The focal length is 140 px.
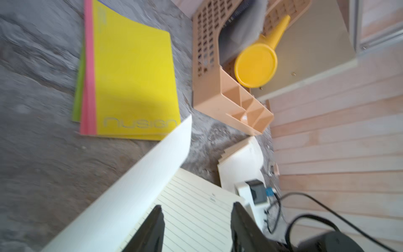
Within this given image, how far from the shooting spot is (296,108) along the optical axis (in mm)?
723

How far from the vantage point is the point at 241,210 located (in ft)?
0.272

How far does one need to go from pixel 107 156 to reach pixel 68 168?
0.042 m

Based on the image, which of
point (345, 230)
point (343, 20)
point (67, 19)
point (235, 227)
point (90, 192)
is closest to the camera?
point (235, 227)

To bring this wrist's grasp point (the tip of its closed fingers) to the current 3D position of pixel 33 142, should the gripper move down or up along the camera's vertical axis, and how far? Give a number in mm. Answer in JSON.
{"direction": "up", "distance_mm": 37}

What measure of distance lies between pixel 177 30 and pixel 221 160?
350mm

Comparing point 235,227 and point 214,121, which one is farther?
point 214,121

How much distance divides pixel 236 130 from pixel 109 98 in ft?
1.282

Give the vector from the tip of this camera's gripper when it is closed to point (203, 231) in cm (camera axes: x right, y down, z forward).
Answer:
(0.8, 8.8, 10.8)

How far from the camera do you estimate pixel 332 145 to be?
1.972ft

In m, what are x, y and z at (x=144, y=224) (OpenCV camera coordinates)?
(-0.029, 0.048, 0.076)

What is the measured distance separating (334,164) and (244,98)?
51.3cm

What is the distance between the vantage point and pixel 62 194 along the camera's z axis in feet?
0.548

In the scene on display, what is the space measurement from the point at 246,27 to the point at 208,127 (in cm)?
23.2

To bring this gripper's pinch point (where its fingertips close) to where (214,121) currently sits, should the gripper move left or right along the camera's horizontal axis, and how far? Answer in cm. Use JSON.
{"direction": "right", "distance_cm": 4.8}

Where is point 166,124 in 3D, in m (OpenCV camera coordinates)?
(-0.058, -0.007, 0.260)

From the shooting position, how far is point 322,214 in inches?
23.05

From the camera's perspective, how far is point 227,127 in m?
0.456

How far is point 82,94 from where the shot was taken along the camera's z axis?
0.190 m

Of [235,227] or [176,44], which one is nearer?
[235,227]

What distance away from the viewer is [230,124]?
0.451 m

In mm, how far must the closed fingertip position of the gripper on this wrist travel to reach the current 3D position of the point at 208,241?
138

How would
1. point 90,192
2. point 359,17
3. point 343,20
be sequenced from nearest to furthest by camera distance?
point 90,192, point 343,20, point 359,17

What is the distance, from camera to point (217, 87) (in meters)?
0.300

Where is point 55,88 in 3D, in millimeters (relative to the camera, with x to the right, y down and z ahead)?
(-185, -49, 183)

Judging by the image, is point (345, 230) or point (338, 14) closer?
point (338, 14)

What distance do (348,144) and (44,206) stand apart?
88.5 centimetres
